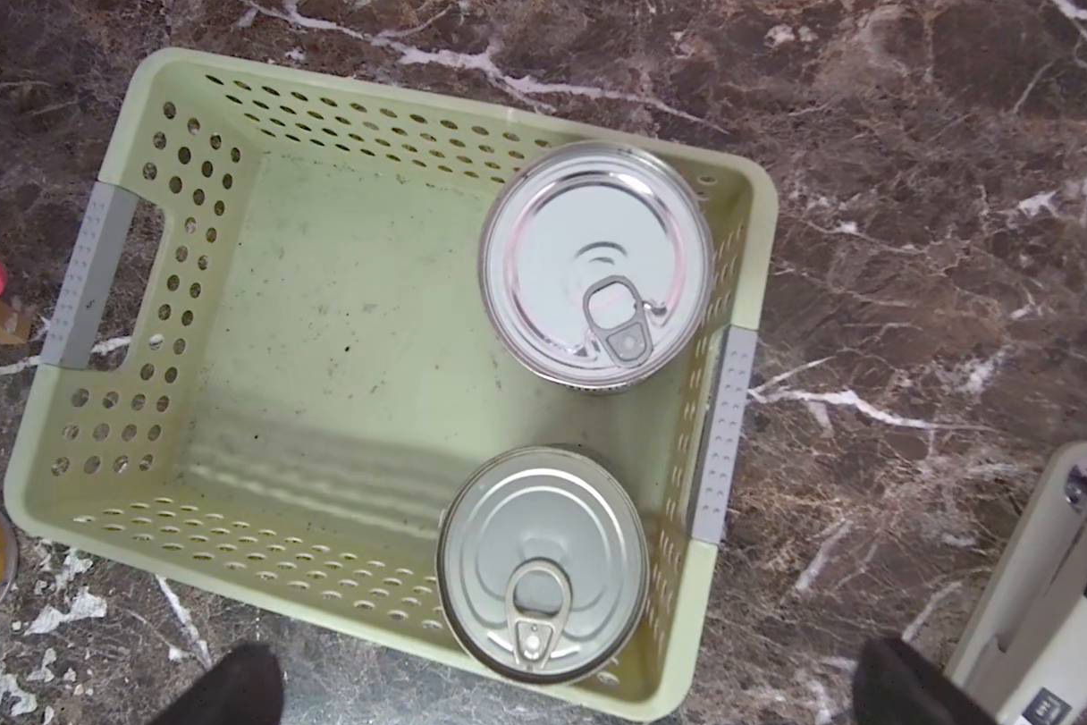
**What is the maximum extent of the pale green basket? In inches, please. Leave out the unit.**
11.8

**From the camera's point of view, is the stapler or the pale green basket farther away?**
pale green basket

